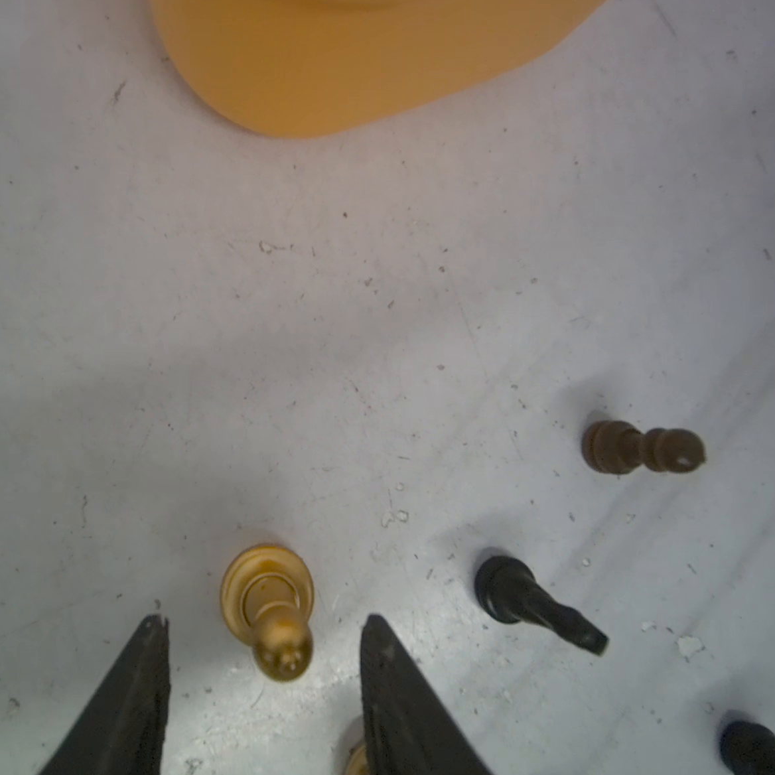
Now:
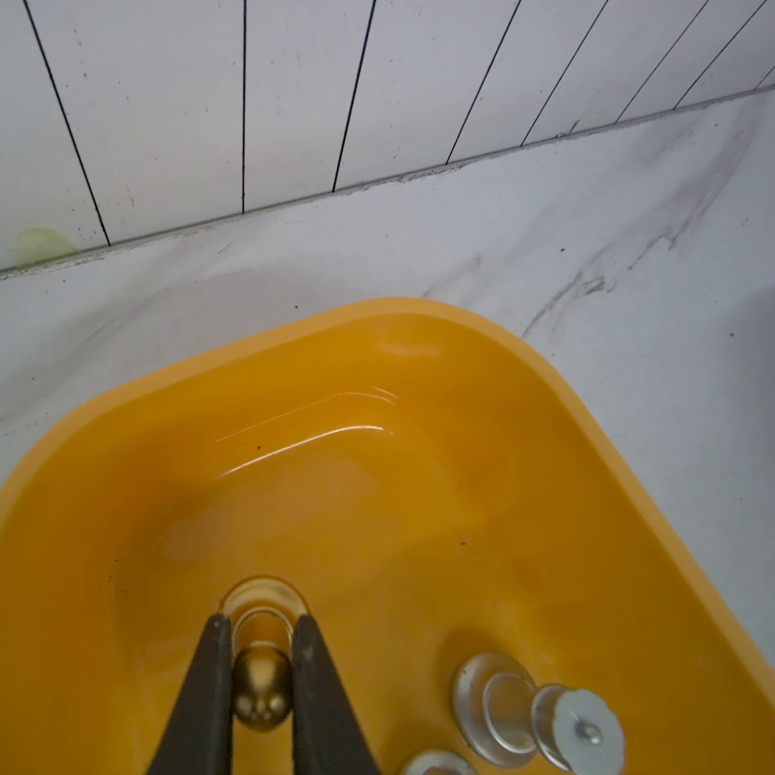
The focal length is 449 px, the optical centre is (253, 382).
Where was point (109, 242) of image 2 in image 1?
out of view
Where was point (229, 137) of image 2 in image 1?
out of view
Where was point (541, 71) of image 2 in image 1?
out of view
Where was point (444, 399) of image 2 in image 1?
out of view
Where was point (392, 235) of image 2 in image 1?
out of view
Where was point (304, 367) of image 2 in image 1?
out of view
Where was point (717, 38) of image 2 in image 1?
out of view
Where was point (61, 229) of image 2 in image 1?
out of view
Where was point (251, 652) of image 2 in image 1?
moved
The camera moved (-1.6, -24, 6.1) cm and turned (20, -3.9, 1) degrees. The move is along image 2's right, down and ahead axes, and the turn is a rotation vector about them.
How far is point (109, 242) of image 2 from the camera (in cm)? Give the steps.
Match in image 1: out of view, so can't triangulate
Estimated depth ≈ 23.6 cm
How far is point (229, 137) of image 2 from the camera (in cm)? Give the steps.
Match in image 1: out of view, so can't triangulate
Estimated depth ≈ 21.2 cm
